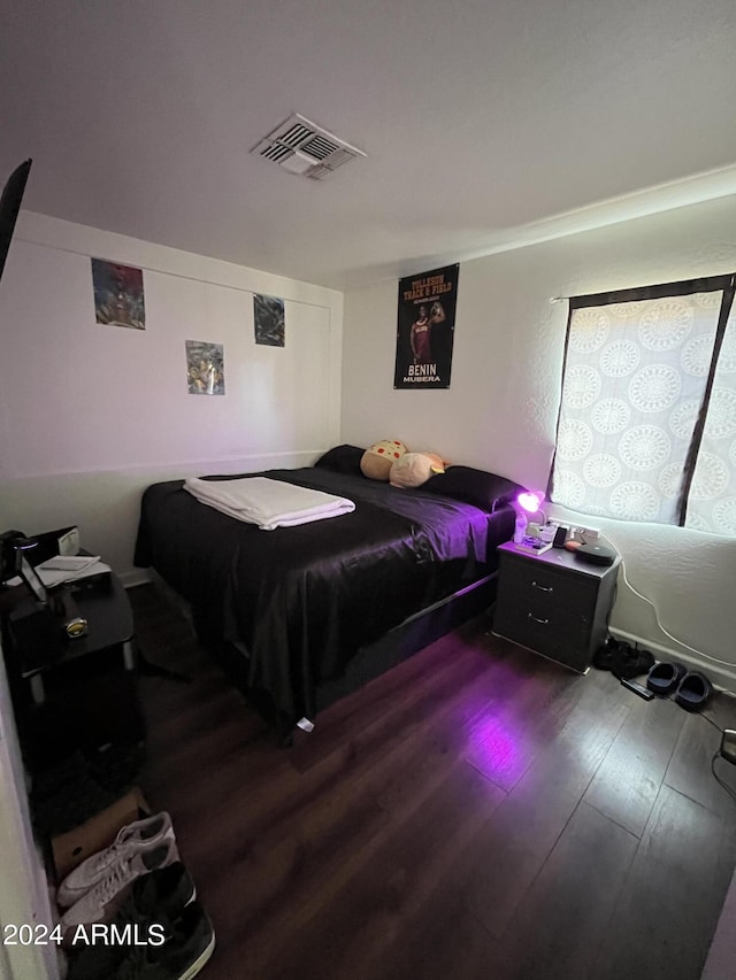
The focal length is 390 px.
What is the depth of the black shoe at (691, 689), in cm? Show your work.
Edge pixels: (703, 674), (685, 710)
Actual span across the view ≈ 20.0 cm
Span in pixels = sqrt((703 - 685)^2 + (710 - 674)^2) = 40 px
Depth = focal length * actual span / span in pixels = 390 * 20.0 / 40 = 195.0 cm
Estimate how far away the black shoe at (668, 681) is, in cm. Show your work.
Edge pixels: (674, 662), (656, 696)
Actual span across the view ≈ 19.8 cm
Span in pixels = sqrt((674 - 656)^2 + (696 - 662)^2) = 38 px
Depth = focal length * actual span / span in pixels = 390 * 19.8 / 38 = 203.2 cm
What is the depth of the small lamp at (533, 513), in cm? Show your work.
Edge pixels: (519, 494), (518, 541)
Actual span across the view ≈ 31.1 cm
Span in pixels = sqrt((519 - 518)^2 + (541 - 494)^2) = 47 px
Depth = focal length * actual span / span in pixels = 390 * 31.1 / 47 = 258.1 cm
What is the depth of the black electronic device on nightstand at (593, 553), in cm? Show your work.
Edge pixels: (577, 548), (615, 561)
Actual span across the view ≈ 22.2 cm
Span in pixels = sqrt((615 - 577)^2 + (561 - 548)^2) = 40 px
Depth = focal length * actual span / span in pixels = 390 * 22.2 / 40 = 216.4 cm
